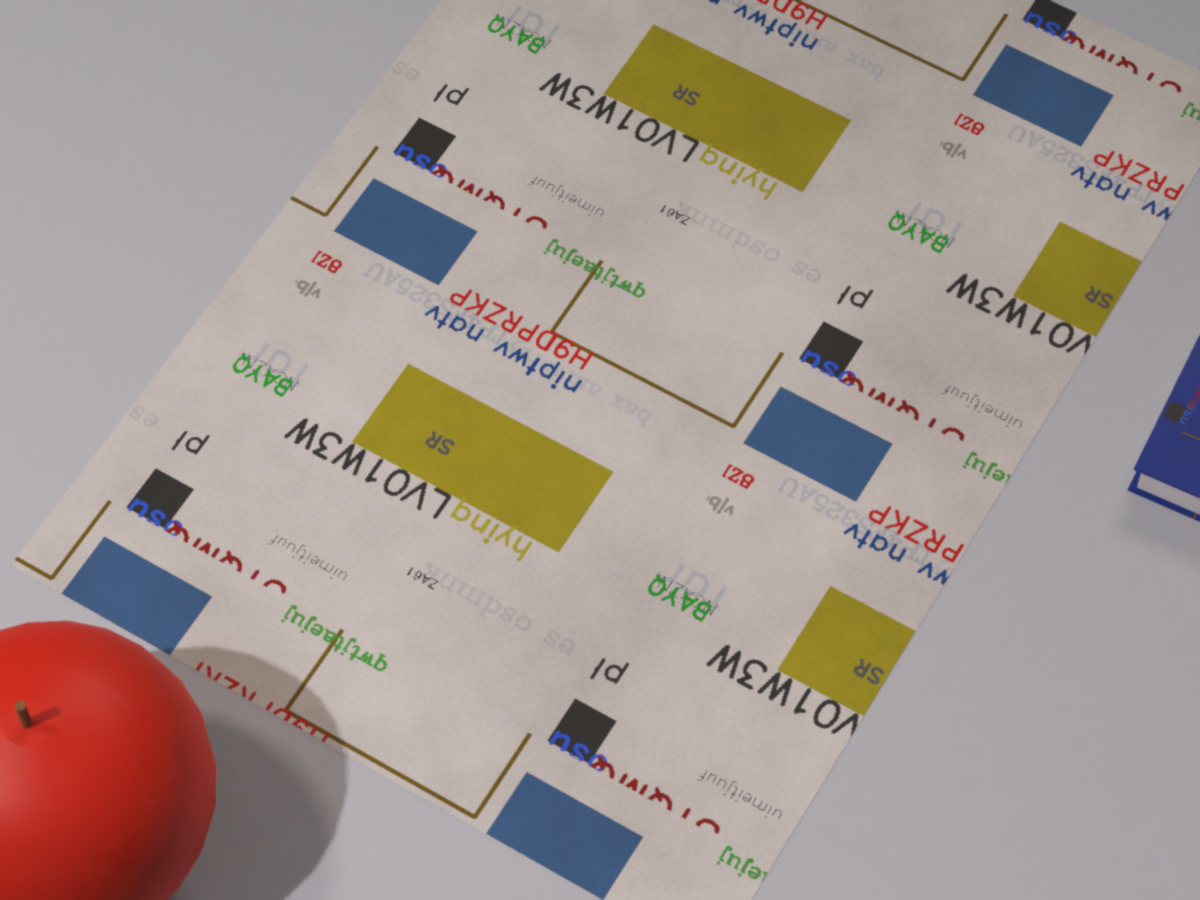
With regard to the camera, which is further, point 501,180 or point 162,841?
point 501,180

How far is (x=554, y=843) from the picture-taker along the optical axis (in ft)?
2.671

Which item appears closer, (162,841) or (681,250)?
(162,841)

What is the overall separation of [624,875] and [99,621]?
0.497ft

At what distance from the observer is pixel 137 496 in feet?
2.825

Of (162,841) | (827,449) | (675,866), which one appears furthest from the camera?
(827,449)

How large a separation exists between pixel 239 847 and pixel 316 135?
0.693ft

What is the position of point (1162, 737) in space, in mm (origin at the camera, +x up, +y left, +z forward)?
(-72, -141, 827)

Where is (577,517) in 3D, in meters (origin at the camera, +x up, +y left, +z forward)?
(-0.018, 0.006, 0.857)

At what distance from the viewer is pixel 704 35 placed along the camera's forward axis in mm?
930

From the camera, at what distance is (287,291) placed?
35.06 inches

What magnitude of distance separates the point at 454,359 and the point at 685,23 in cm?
12.6

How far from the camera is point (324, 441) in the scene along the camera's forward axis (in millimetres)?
868

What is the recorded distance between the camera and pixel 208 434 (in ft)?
2.853

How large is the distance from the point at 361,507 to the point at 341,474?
1.1cm

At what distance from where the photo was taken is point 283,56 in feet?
3.043

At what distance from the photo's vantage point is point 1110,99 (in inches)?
36.16

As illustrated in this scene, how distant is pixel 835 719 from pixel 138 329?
0.216m

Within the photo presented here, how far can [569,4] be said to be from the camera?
0.935 meters

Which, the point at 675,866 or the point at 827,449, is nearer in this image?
the point at 675,866

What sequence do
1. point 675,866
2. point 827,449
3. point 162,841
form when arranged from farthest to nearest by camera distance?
point 827,449 → point 675,866 → point 162,841

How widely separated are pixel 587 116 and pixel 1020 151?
0.395ft

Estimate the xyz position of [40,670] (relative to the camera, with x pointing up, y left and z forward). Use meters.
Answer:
(-0.051, 0.129, 0.761)
